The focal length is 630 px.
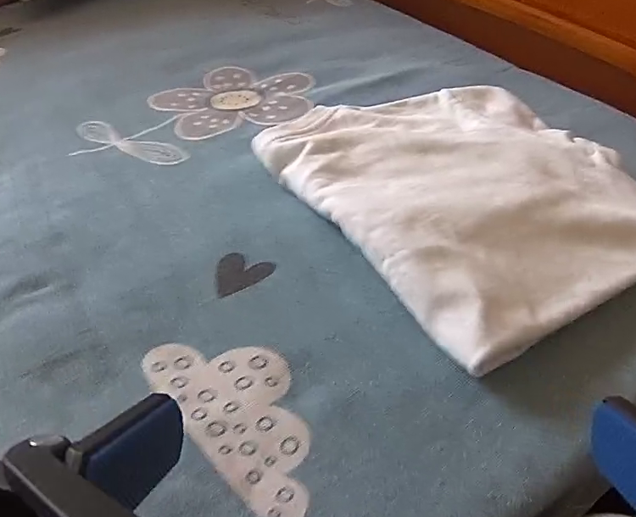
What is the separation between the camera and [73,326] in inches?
14.58

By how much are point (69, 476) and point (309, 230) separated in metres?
0.358

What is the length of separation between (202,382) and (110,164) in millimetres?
248

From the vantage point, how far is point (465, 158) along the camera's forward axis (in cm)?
45.1

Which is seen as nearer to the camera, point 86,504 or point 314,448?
point 86,504

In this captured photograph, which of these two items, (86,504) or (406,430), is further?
(406,430)

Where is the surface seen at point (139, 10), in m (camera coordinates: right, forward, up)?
(-0.252, 0.802, 0.337)

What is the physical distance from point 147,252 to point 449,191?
20.9 cm

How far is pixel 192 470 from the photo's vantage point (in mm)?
303

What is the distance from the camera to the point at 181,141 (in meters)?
0.539

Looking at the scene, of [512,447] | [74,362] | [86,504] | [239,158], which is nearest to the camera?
[86,504]

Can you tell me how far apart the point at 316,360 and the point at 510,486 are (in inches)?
5.03

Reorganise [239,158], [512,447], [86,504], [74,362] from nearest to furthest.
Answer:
[86,504]
[512,447]
[74,362]
[239,158]

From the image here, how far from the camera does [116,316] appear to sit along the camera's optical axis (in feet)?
1.242

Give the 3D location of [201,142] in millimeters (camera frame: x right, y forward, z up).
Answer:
(-102, 536, 99)

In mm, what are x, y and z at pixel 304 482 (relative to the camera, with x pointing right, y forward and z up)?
(-8, 299, -110)

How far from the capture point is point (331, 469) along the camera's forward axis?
0.998 ft

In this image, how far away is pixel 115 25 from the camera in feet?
2.489

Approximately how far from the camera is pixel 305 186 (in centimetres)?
44.5

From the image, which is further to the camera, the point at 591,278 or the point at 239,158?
the point at 239,158

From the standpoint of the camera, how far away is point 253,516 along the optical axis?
0.284 m

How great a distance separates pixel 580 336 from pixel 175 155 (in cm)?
34.8

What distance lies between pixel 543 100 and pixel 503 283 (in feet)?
1.062
